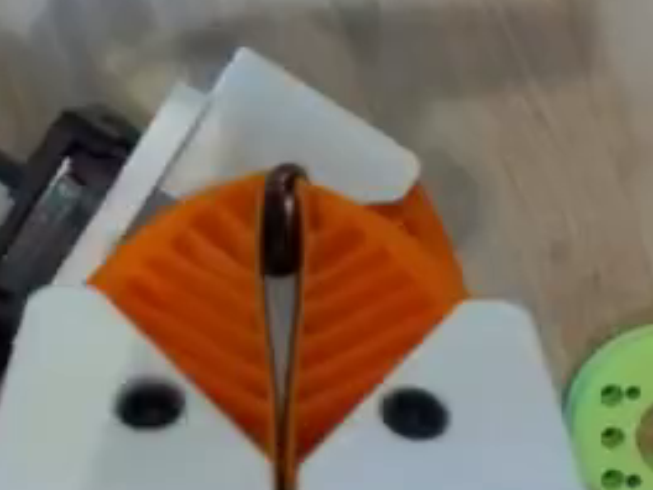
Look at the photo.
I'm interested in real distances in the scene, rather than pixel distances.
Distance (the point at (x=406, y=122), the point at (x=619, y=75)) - 9 centimetres
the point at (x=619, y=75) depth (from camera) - 39 centimetres
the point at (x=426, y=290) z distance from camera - 15 centimetres
